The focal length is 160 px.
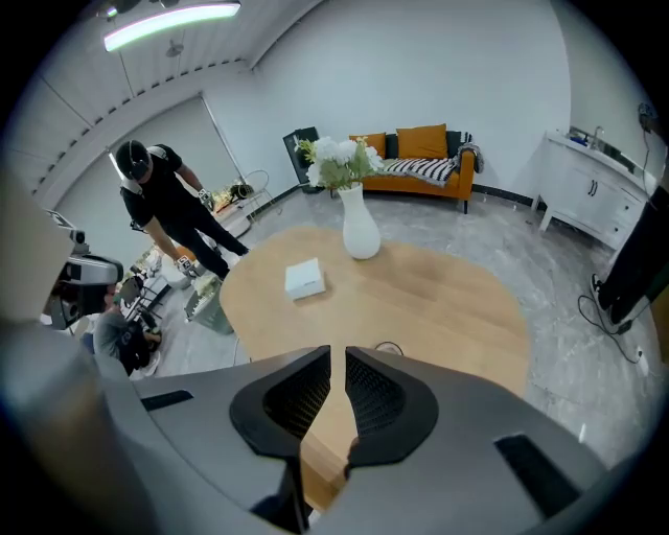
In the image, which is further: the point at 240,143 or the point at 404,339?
the point at 240,143

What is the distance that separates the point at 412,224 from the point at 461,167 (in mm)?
600

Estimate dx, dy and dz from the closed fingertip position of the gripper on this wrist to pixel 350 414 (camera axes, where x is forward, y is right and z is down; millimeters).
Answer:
(100, 32, 187)

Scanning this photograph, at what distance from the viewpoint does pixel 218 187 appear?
7.354 ft

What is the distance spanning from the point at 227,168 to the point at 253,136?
743 mm

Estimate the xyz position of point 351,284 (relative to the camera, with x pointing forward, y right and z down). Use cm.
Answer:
(39.8, 4.1, 3.9)

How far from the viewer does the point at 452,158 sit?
1.161 metres

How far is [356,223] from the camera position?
0.376 meters

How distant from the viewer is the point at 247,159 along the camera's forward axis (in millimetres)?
2262

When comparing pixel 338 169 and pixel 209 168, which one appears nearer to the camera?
pixel 338 169

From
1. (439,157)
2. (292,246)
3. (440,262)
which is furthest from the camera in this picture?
(439,157)

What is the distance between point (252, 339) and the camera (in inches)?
14.41

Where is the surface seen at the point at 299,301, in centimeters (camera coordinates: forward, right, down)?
(41.0, -9.6, 8.5)

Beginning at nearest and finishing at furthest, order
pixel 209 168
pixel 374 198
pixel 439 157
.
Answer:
1. pixel 439 157
2. pixel 374 198
3. pixel 209 168

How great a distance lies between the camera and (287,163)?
2763 millimetres

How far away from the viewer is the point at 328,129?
1894 mm

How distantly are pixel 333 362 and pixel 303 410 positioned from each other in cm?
22.8

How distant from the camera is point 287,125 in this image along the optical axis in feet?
7.200

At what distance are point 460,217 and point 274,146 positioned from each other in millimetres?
3199

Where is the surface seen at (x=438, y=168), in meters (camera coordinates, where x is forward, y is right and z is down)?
(1.047, 0.856, -0.841)

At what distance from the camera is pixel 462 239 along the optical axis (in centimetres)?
95.2

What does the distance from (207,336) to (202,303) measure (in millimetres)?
308

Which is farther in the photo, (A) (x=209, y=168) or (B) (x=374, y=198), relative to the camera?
(A) (x=209, y=168)

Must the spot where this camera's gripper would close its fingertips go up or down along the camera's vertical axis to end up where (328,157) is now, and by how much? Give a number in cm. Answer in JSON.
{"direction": "up", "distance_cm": 26.8}

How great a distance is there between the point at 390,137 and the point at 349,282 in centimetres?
199.4

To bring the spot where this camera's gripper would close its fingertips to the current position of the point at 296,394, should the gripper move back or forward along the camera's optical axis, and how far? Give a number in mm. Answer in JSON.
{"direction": "back", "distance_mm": 38}

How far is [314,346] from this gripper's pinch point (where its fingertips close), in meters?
0.238
